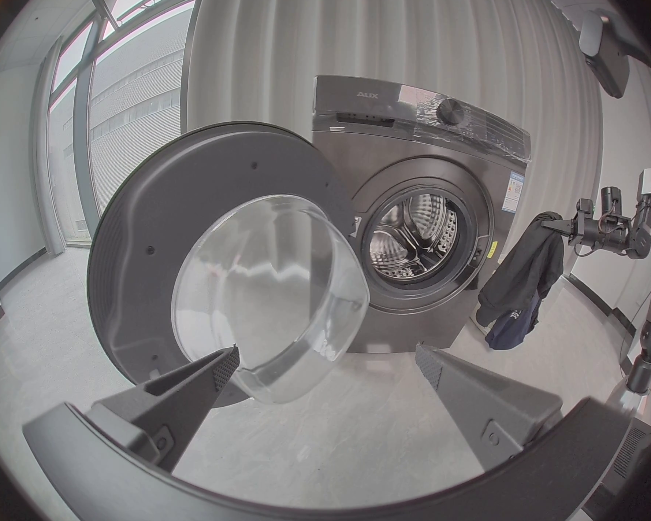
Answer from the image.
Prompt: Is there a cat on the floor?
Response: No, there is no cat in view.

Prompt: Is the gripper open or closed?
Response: The gripper is open, with its two fingers spread apart.

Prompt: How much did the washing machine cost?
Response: Can't tell from the photo.

Prompt: what depth is the open door at pixel (215, 250) at
Roughly is fine.
Response: 7 inches

